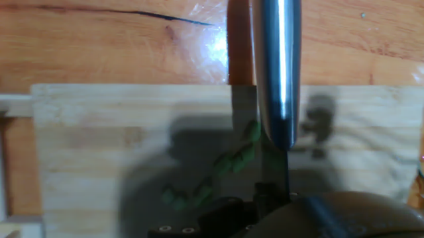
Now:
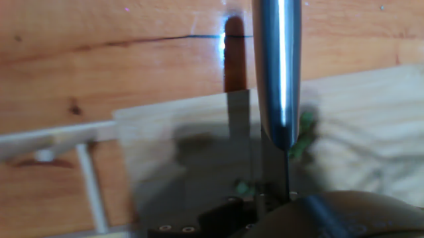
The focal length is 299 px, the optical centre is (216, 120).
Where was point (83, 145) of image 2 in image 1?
out of view
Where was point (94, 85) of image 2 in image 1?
[17, 51]
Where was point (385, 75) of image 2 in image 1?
[354, 92]
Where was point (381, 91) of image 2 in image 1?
[346, 110]
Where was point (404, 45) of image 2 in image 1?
[382, 62]
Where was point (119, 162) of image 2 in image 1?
[35, 145]
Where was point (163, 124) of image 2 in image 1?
[88, 109]
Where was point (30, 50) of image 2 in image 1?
out of view
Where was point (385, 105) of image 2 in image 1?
[348, 127]
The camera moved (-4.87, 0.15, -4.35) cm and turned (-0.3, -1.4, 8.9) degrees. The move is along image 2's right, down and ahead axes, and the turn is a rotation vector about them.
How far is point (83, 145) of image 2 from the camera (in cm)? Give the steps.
In image 1: out of view, so can't triangulate
Depth ≈ 31.2 cm
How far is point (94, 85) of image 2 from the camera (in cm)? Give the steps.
In image 1: (17, 51)
Lens distortion: small
Without the rotation = (17, 51) rotated by (0.3, 1.4, -8.9) degrees = (19, 81)
Disparity in x = 19 − 94 = -75 px
Pixels from centre = 19 − 216 = -197 px
Depth = (focal length × move right − pixels from centre × move ahead) ÷ disparity = (299 × (-4.87) − (-197) × (-4.35)) ÷ (-75) = (-1456.13 − 856.95) ÷ (-75) = -2313.08 ÷ (-75) = 30.8 cm
